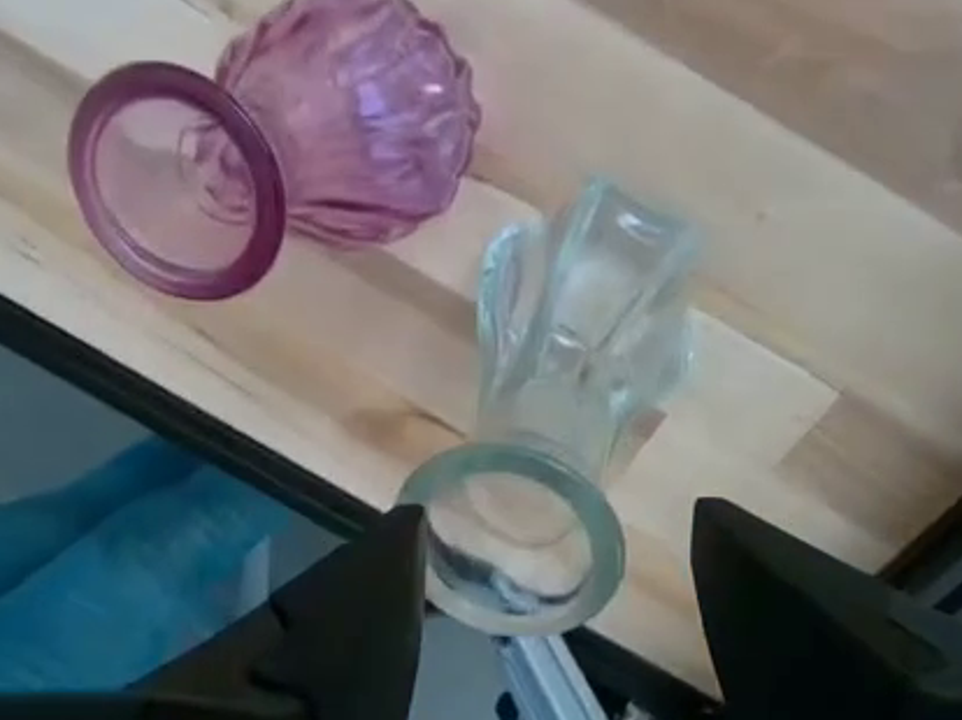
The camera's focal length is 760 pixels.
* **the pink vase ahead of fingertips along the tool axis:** 5.7 cm
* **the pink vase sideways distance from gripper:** left by 4.4 cm
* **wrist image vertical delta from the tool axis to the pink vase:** up by 5.2 cm
